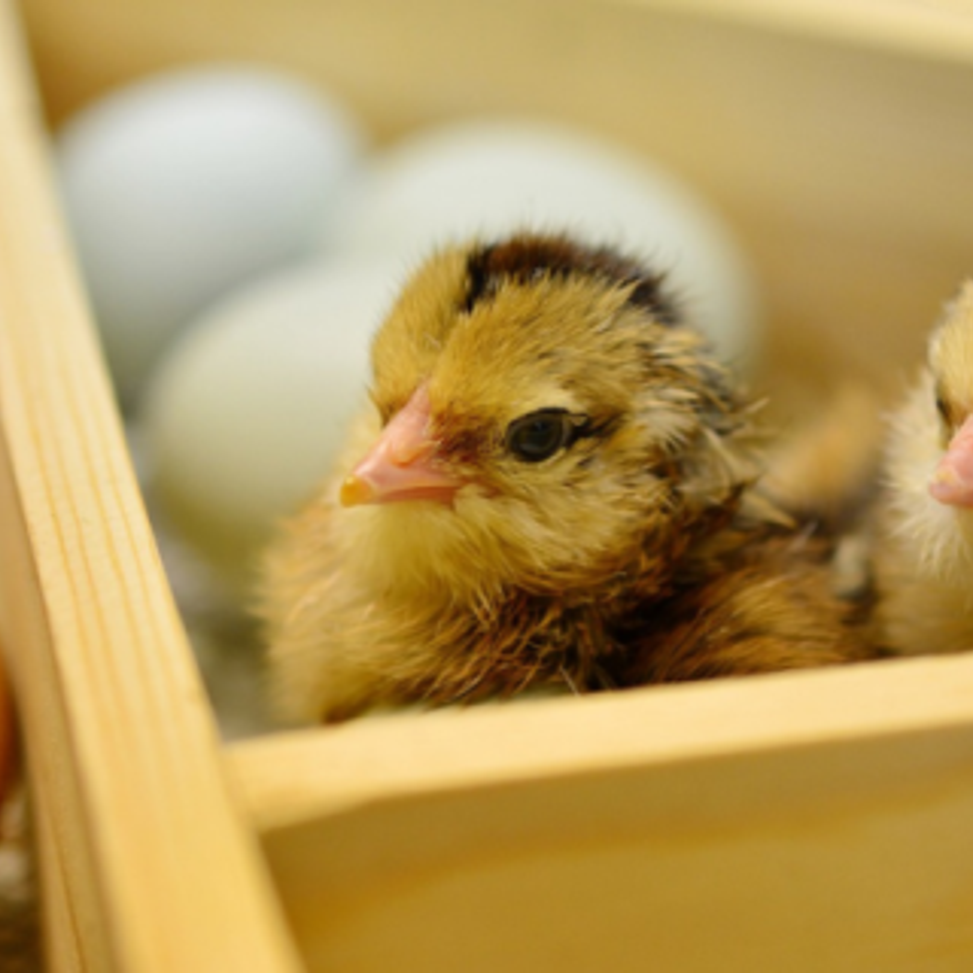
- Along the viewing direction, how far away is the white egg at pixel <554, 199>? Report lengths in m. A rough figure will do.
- The white egg at pixel <554, 199> sits 0.28 m from the camera.
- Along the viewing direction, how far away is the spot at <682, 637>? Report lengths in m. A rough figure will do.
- The spot at <682, 637> sits 0.19 m from the camera.
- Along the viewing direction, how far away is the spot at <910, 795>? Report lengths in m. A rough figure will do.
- The spot at <910, 795> sits 0.16 m from the camera.
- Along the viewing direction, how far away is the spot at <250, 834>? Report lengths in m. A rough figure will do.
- The spot at <250, 834> sits 0.14 m from the camera.
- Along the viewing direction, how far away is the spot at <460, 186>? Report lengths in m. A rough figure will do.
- The spot at <460, 186> sits 0.28 m from the camera.
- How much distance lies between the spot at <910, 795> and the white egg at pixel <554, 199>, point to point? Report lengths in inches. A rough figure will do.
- The direct distance between the spot at <910, 795> and the white egg at pixel <554, 199> works out to 5 in.
